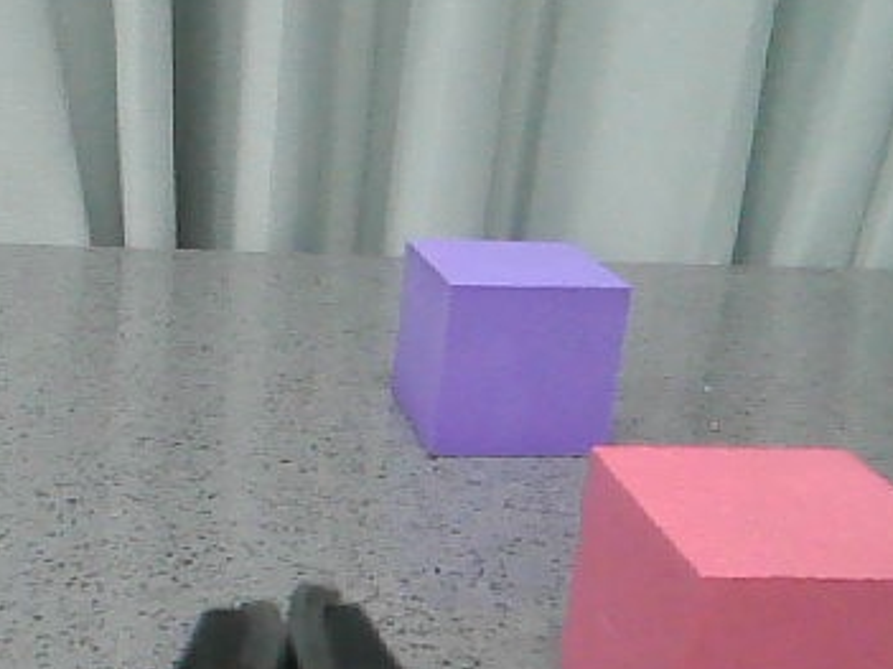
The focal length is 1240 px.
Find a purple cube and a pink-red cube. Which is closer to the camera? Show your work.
Purple cube: at (512, 326), depth ≈ 39.9 cm
Pink-red cube: at (777, 647), depth ≈ 22.8 cm
Comparison: 22.8 < 39.9
Closer: pink-red cube
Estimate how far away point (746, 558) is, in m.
0.228
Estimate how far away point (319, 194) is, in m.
0.685
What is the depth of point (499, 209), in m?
0.703
